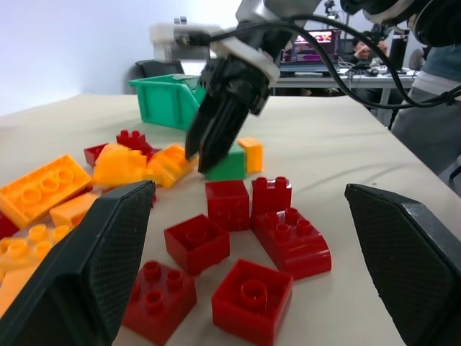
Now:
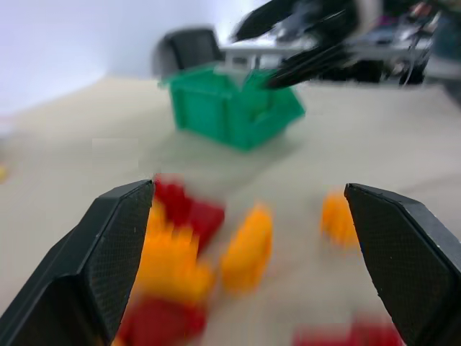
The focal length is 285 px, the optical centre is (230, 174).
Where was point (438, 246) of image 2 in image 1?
on the gripper
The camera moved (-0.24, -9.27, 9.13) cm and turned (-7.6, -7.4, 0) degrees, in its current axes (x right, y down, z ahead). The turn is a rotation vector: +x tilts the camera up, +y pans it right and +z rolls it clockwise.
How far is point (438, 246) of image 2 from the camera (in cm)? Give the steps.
Same point in image 1: it moves with the camera, so can't triangulate
Depth ~ 6.1 cm
